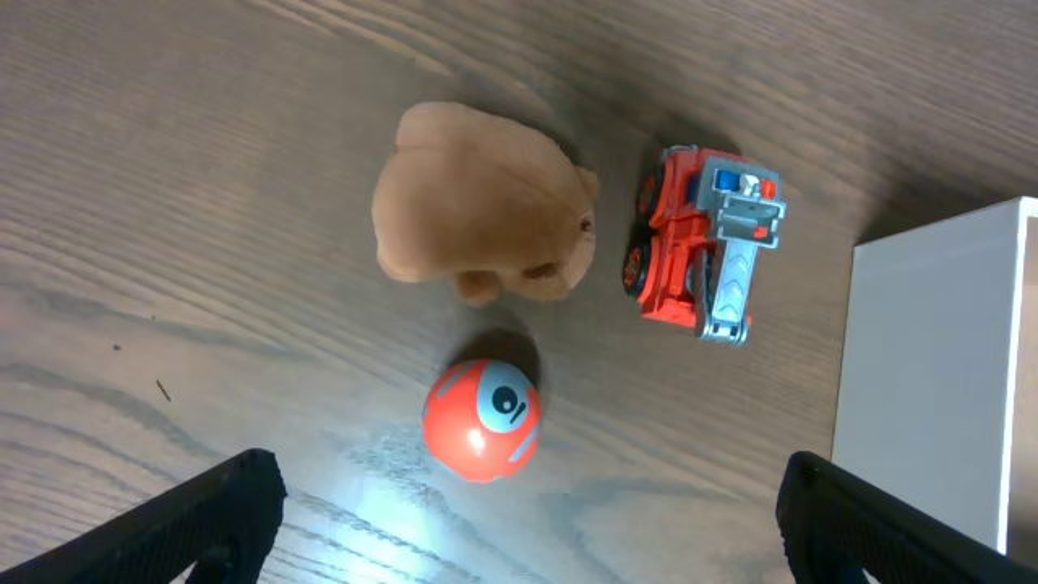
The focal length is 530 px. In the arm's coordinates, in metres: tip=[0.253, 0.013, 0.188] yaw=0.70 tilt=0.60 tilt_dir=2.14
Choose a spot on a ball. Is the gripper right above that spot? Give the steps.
Ball: at (482, 420)
Where the gripper would land: (492, 411)
Gap right in the image ≈ -0.005 m
Gap up in the image ≈ -0.004 m
Image right, in the arm's axes = (cos(yaw), sin(yaw)) = (cos(0.70), sin(0.70)) = (0.765, 0.644)
Image up, in the arm's axes = (-sin(yaw), cos(yaw)) = (-0.644, 0.765)
Move = gap right * image right + gap up * image up = -0.005 * (0.765, 0.644) + (-0.004) * (-0.644, 0.765) = (-0.001, -0.006) m
New position = tip + move = (0.253, 0.013) + (-0.001, -0.006) = (0.252, 0.007) m
Length of the move = sqrt((-0.001)^2 + (-0.006)^2) = 0.006 m
Lined up (within 0.02 m)? 0.006 < 0.02, so yes
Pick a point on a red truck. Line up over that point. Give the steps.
Red truck: at (706, 244)
Where the gripper would land: (492, 411)
Gap right in the image ≈ 0.098 m
Gap up in the image ≈ 0.077 m
Image right, in the arm's axes = (cos(yaw), sin(yaw)) = (cos(0.70), sin(0.70)) = (0.765, 0.644)
Image up, in the arm's axes = (-sin(yaw), cos(yaw)) = (-0.644, 0.765)
Move = gap right * image right + gap up * image up = 0.098 * (0.765, 0.644) + 0.077 * (-0.644, 0.765) = (0.025, 0.122) m
New position = tip + move = (0.253, 0.013) + (0.025, 0.122) = (0.278, 0.135) m
Length of the move = sqrt(0.025^2 + 0.122^2) = 0.125 m
Lined up before the move (within 0.02 m)? 0.125 >= 0.02, so no
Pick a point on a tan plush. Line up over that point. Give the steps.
Tan plush: at (479, 201)
Where the gripper would land: (492, 411)
Gap right in the image ≈ -0.007 m
Gap up in the image ≈ 0.087 m
Image right, in the arm's axes = (cos(yaw), sin(yaw)) = (cos(0.70), sin(0.70)) = (0.765, 0.644)
Image up, in the arm's axes = (-sin(yaw), cos(yaw)) = (-0.644, 0.765)
Move = gap right * image right + gap up * image up = -0.007 * (0.765, 0.644) + 0.087 * (-0.644, 0.765) = (-0.061, 0.062) m
New position = tip + move = (0.253, 0.013) + (-0.061, 0.062) = (0.192, 0.075) m
Length of the move = sqrt((-0.061)^2 + 0.062^2) = 0.087 m
Lined up before the move (within 0.02 m)? 0.087 >= 0.02, so no
